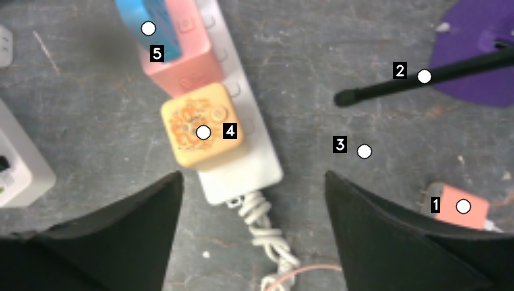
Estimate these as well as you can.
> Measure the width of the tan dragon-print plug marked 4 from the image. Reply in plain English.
The width across the tan dragon-print plug marked 4 works out to 2.2 inches.
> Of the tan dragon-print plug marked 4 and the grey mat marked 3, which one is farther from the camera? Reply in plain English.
In terms of distance to the camera, between the grey mat marked 3 and the tan dragon-print plug marked 4 the larger belongs to the grey mat.
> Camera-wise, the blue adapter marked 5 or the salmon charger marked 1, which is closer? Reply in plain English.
Weighing the blue adapter marked 5 against the salmon charger marked 1 for camera distance, the nearer is the blue adapter.
